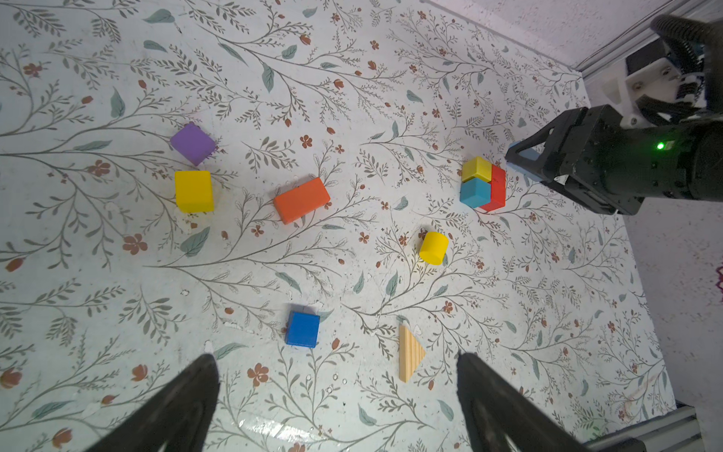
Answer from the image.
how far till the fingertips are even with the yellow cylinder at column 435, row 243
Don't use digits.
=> nine inches
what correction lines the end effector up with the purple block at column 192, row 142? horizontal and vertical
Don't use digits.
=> six inches left / two inches up
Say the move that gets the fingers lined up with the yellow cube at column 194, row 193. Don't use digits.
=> five inches left / zero inches up
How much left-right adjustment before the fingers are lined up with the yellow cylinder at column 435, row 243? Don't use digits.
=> five inches right
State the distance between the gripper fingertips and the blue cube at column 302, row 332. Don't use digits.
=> seven inches
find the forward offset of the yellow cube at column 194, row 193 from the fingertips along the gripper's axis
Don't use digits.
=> six inches
